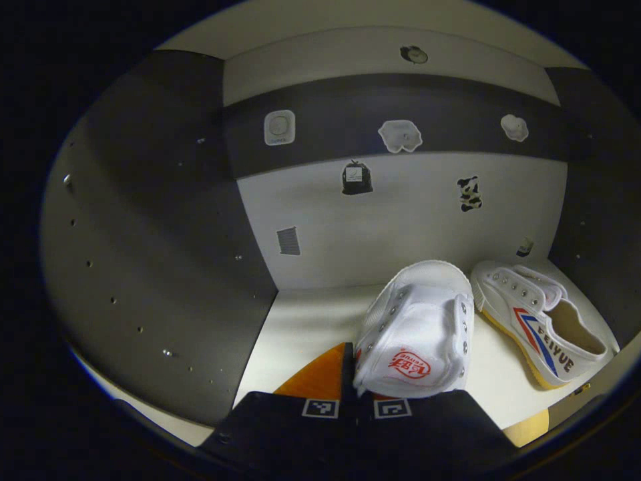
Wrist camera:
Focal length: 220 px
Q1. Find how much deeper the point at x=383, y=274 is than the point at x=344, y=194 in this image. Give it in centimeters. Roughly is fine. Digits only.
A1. 5

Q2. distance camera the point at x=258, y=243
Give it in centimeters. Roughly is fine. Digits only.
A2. 30

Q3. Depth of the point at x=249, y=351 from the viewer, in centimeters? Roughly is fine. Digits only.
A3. 22

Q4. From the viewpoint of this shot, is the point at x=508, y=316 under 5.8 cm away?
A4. Nope.

